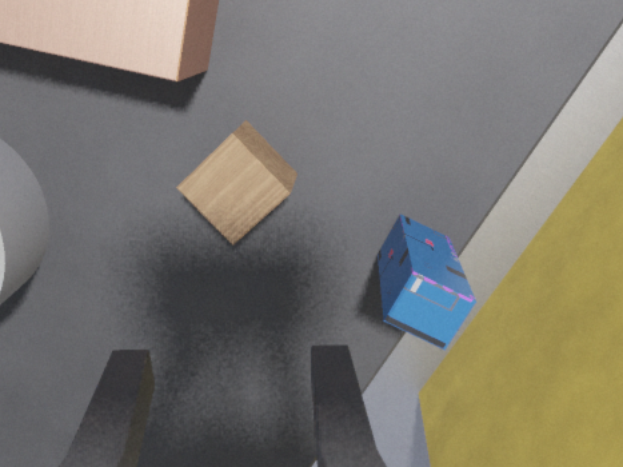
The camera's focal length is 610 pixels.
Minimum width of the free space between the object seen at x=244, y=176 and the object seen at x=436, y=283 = 4.7 cm
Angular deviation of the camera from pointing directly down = 20°
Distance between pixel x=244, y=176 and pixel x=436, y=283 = 8.1 cm
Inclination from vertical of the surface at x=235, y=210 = 90°
